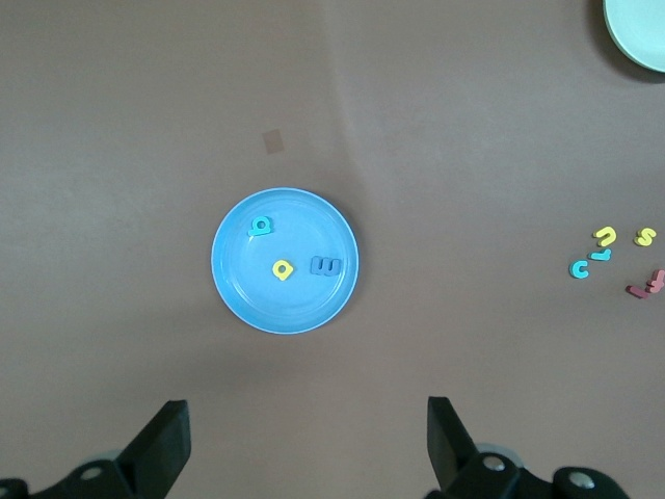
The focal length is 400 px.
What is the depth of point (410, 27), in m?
0.528
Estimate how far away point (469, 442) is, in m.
0.117
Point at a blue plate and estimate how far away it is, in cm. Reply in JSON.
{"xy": [285, 248], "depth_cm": 55.7}
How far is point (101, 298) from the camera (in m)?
0.573
